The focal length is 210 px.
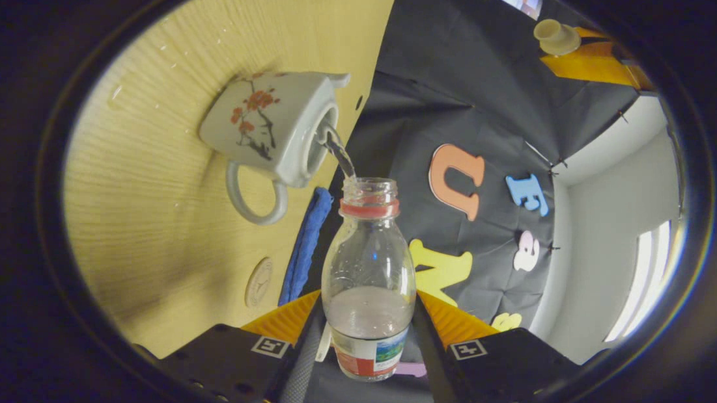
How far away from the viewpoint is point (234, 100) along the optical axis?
8.1 cm

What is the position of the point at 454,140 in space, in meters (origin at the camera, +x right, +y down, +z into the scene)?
(0.452, -0.330, 0.871)

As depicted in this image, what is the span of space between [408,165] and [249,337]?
0.797 meters

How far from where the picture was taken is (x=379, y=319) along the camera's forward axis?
10.3 cm

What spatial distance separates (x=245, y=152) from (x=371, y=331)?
0.131 meters

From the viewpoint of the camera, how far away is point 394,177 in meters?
0.764

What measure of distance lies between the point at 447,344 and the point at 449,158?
90.2 cm

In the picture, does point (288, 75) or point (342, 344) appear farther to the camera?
point (342, 344)

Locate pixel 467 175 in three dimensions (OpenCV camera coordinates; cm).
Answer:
(49.6, -13.5, 84.8)

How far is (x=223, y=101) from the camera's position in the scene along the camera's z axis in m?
0.081

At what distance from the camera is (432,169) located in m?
0.807

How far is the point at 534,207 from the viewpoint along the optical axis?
0.893 meters

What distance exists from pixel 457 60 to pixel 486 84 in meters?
0.195

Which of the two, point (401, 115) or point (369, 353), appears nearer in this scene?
point (369, 353)

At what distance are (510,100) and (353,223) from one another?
1096 millimetres

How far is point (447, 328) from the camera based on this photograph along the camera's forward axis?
0.269ft

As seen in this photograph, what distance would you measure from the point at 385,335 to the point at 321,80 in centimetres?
16.5

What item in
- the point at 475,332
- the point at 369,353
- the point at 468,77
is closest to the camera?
the point at 475,332

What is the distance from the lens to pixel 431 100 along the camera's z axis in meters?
0.901

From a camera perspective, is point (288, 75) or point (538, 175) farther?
point (538, 175)

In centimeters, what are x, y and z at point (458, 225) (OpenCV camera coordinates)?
(40.7, 11.4, 77.8)

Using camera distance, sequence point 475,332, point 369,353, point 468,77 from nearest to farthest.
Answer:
point 475,332 < point 369,353 < point 468,77

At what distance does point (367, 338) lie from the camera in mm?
103
